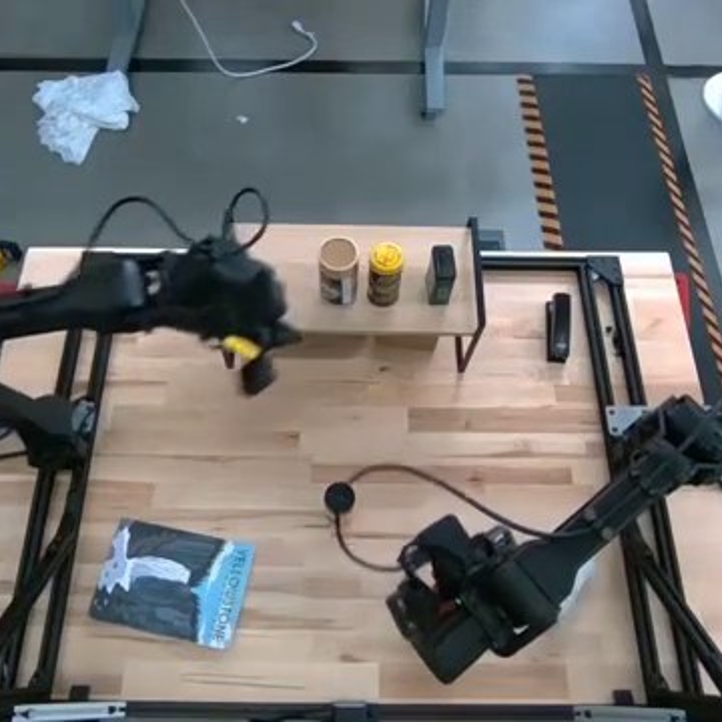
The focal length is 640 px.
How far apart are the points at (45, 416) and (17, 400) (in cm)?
5.7
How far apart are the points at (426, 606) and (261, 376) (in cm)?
33.1
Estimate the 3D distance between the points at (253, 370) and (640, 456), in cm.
43.0
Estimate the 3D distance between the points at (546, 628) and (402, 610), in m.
0.18
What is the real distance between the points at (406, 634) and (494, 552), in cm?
14.7
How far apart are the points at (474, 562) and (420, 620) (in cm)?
9.3
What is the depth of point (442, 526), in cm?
74.6
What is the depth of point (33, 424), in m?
0.88
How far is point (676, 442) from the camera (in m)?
0.67
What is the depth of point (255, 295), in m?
0.76
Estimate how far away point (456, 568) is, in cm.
72.8
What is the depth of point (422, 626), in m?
0.74
